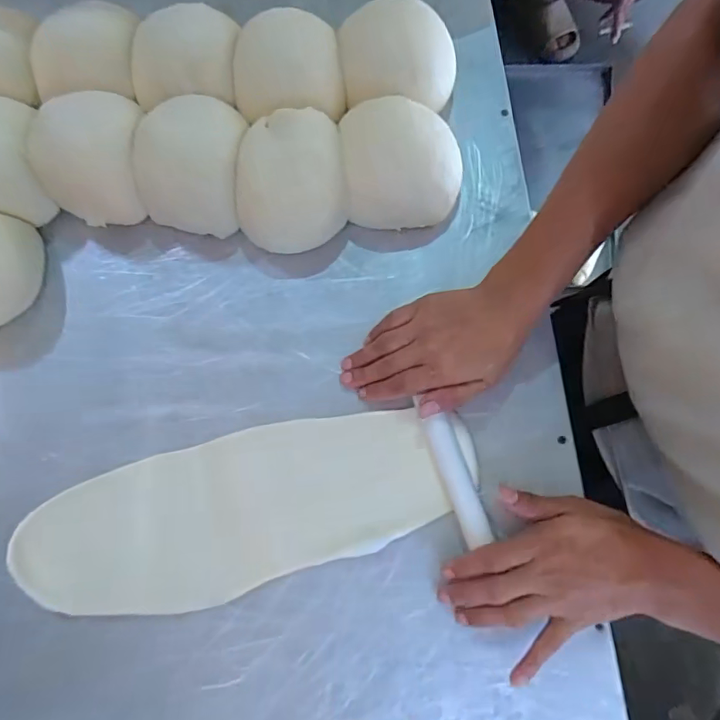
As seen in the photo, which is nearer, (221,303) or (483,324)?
(483,324)

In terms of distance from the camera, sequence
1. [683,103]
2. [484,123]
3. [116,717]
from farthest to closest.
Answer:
[484,123] > [116,717] > [683,103]

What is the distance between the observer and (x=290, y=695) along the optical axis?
382 millimetres

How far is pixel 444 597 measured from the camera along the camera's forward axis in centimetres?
37.8

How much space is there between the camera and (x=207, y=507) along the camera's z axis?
1.344 ft

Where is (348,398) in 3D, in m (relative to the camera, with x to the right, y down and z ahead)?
(-0.010, 0.033, 0.430)

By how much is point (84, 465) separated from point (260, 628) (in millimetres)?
203

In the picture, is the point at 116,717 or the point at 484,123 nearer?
the point at 116,717

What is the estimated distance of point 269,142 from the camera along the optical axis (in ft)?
1.41

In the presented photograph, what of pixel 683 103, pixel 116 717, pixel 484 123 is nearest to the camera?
pixel 683 103

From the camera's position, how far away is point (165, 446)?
42.4 cm

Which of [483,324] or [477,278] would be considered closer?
[483,324]

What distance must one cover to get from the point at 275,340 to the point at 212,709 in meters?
0.30

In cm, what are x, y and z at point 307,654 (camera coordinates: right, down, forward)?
(-4.2, 23.1, 38.7)

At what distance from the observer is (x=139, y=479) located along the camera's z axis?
0.42 m

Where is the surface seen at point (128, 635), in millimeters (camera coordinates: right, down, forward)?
(-183, 217, 390)

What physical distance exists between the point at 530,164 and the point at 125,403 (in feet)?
4.27

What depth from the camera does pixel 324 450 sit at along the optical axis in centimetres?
41.7

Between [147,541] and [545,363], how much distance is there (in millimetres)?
363

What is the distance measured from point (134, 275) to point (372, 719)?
42.6 cm

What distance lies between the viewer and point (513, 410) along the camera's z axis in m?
0.42

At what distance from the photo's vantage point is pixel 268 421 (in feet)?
1.40

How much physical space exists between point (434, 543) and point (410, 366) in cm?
14.3
